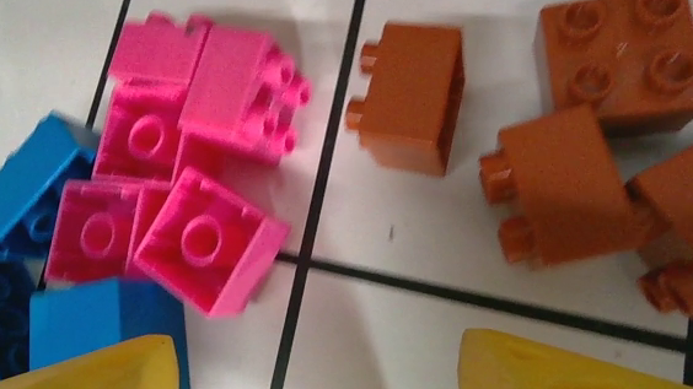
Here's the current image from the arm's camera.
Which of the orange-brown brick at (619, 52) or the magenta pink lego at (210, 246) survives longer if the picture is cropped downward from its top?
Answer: The magenta pink lego
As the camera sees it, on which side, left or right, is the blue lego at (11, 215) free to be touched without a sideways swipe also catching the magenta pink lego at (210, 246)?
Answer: Left
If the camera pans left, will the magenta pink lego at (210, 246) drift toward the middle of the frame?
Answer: Yes
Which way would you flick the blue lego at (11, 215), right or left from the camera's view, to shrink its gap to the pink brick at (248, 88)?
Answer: Right
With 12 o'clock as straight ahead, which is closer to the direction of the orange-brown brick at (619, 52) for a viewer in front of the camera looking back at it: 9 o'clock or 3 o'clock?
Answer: 9 o'clock
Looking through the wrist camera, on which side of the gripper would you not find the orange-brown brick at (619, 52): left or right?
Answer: Left
